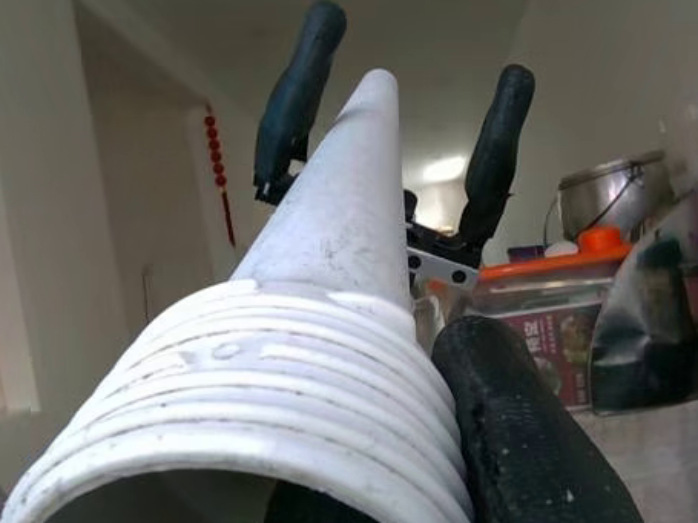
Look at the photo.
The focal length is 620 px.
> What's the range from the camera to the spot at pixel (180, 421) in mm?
About 61 millimetres
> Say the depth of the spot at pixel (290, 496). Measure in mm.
About 62 millimetres
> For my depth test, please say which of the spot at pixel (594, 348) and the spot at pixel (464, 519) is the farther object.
The spot at pixel (594, 348)
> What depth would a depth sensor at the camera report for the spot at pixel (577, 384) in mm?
About 1022 millimetres
